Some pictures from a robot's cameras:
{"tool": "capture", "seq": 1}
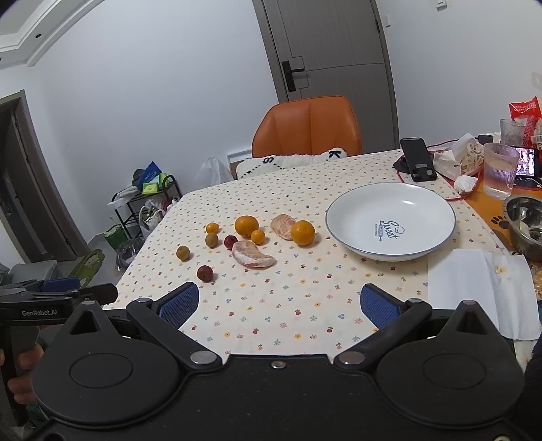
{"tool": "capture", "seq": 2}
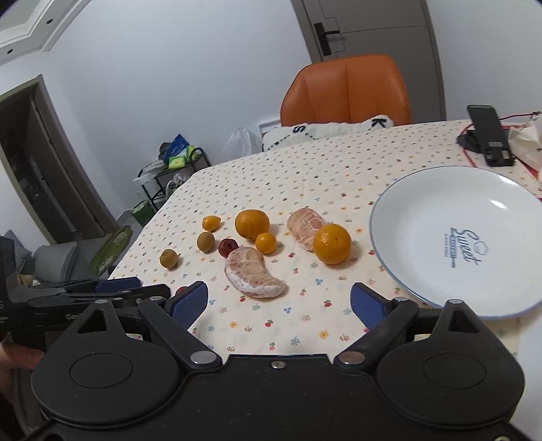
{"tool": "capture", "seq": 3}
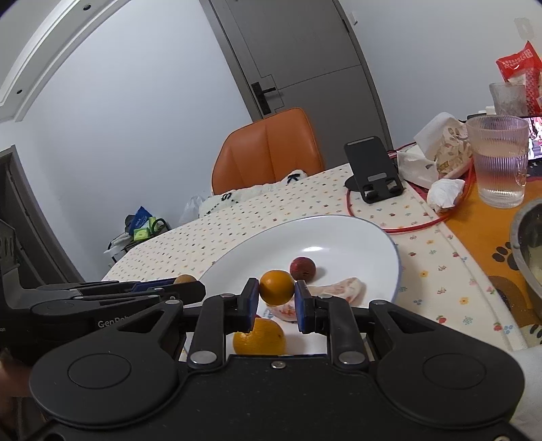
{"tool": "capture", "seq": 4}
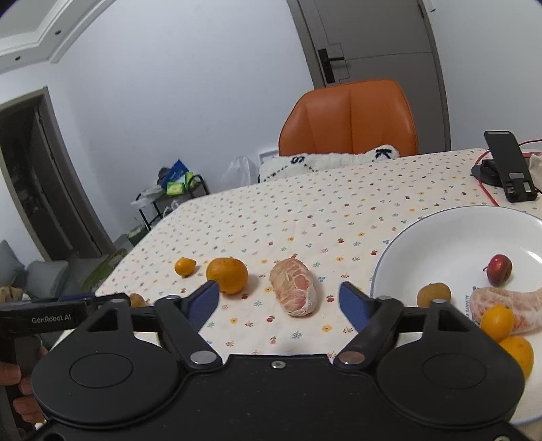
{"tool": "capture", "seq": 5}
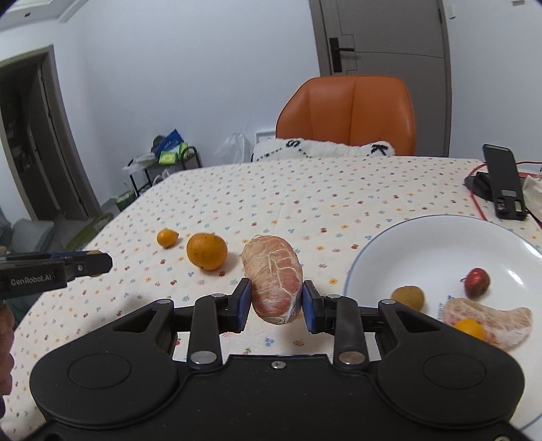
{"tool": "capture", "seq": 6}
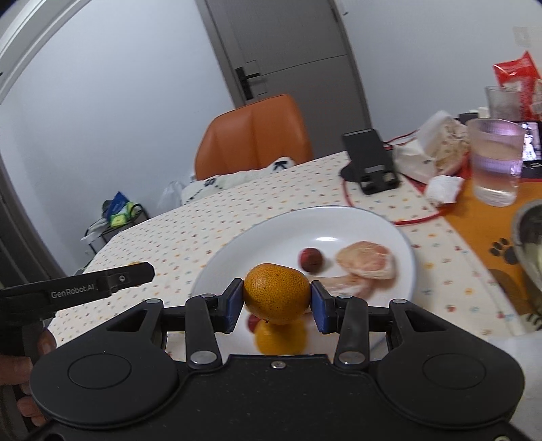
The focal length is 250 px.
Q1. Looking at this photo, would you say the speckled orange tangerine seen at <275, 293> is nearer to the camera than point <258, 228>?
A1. Yes.

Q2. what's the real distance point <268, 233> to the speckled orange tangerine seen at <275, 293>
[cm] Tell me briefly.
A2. approx 17.6 cm

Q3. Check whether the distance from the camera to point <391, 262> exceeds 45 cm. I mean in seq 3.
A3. No.

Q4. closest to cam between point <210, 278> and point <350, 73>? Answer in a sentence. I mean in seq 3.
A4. Point <210, 278> is the nearer one.

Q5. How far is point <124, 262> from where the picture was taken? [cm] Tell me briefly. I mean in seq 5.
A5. Looks like 29.9 cm.

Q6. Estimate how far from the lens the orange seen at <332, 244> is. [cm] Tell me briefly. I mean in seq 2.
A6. 23.7 cm or so.

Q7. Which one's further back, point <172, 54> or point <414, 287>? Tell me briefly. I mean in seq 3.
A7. Probably point <172, 54>.

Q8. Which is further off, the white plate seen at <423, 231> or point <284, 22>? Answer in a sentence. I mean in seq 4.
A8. Point <284, 22> sits farther back.

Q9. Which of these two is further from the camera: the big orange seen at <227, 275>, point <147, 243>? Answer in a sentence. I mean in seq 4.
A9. Point <147, 243> is further away.

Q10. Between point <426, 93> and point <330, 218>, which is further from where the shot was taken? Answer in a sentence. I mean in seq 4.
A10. Point <426, 93> sits farther back.

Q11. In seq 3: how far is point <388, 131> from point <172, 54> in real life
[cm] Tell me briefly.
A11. Looks like 167.3 cm.

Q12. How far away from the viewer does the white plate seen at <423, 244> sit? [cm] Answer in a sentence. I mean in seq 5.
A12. It's about 20.8 cm away.

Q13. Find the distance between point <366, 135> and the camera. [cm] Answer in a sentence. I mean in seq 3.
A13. The camera is 165.8 cm from point <366, 135>.

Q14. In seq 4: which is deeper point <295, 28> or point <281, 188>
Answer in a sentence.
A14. Point <295, 28> is farther.

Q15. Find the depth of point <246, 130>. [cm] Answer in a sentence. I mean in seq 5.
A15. I'd say 173.3 cm.

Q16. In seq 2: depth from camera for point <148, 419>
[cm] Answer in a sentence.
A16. That's 3.3 cm.

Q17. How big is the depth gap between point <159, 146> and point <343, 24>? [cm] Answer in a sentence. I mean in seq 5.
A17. It's 57.2 cm deeper.

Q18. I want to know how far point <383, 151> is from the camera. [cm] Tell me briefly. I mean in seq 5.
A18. 60.7 cm.

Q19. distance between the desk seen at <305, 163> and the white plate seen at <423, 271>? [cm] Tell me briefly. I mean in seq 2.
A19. roughly 32.1 cm

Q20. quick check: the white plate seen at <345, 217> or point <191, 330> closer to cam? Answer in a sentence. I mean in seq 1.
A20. Point <191, 330> is nearer the lens.

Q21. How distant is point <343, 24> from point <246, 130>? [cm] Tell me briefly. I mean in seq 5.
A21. Close to 101.3 cm.

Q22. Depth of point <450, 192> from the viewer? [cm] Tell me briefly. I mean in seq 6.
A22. Close to 24.4 cm.

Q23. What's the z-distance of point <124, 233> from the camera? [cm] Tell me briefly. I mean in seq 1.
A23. 205.9 cm.

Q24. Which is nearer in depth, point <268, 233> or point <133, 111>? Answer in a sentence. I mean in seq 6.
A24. It's point <268, 233>.

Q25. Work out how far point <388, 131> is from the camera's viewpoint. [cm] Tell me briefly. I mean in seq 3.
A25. 161.1 cm from the camera.

